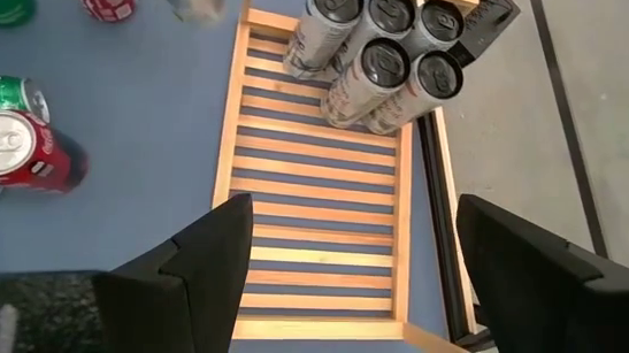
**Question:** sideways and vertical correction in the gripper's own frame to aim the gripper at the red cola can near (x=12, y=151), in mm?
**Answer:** 256 millimeters left; 50 millimeters down

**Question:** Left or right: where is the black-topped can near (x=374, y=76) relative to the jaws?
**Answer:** right

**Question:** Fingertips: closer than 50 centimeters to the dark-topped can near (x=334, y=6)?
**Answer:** yes

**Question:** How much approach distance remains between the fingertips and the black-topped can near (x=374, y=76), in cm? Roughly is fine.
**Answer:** 27 centimeters

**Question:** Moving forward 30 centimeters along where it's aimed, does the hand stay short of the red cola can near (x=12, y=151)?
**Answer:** no

